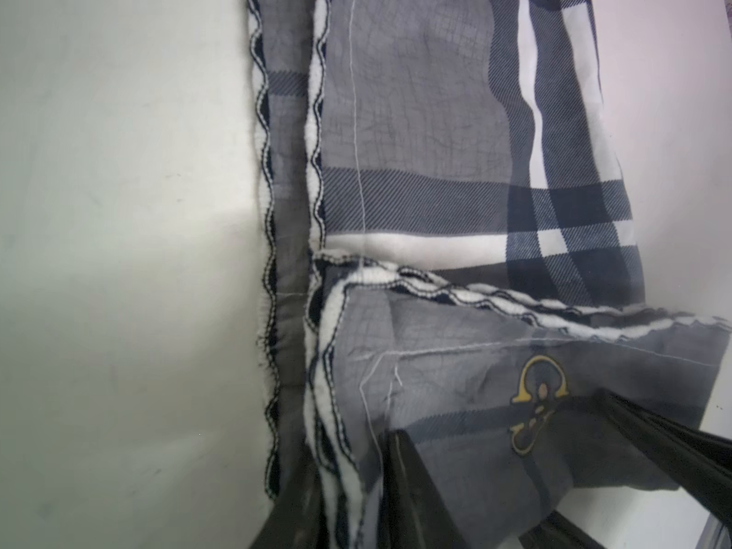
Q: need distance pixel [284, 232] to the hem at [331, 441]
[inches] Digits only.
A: 2.3
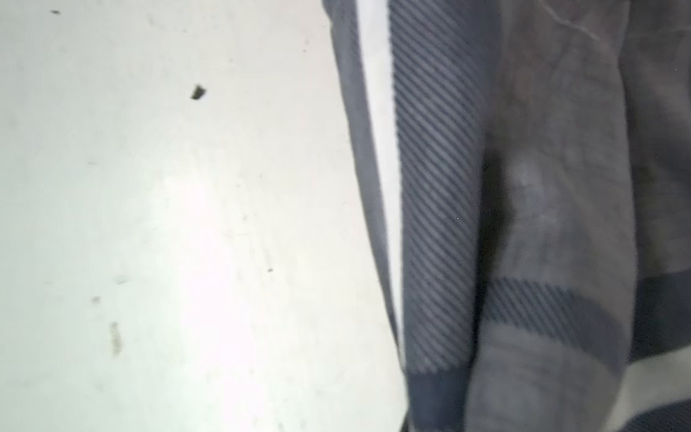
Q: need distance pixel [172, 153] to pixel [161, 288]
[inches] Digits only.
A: 1.7
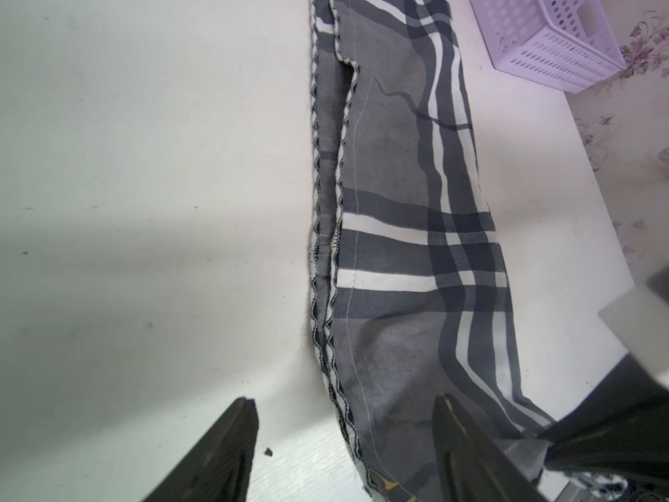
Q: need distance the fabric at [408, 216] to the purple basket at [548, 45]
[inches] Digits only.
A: 14.4
